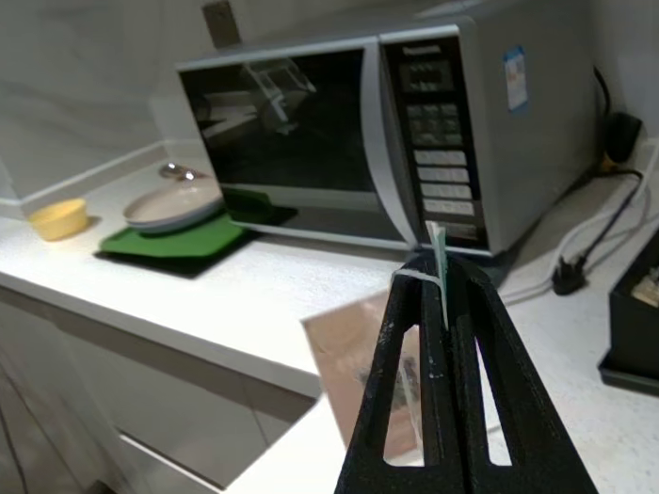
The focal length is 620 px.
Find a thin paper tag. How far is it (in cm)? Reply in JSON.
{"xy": [514, 58], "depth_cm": 65.8}
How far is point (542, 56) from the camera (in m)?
0.711
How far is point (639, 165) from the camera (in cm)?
86.9
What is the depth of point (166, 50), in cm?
135.6
